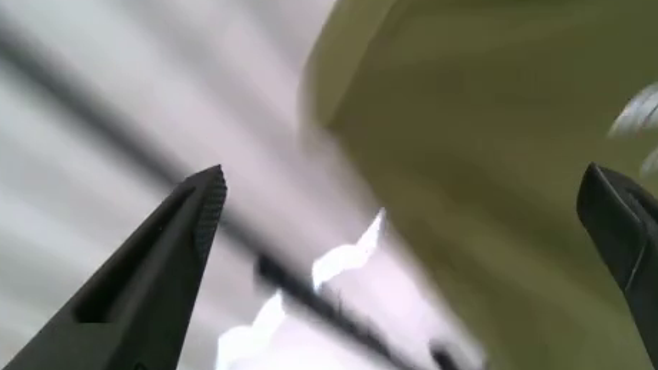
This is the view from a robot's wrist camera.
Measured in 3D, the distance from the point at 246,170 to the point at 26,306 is 23.8 inches.
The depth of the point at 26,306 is 44.7 inches.
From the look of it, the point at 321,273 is 57.6 inches from the camera.
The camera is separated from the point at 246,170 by 46.9 inches.
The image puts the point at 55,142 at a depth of 38.5 inches.
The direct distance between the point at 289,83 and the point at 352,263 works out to 24.2 inches.
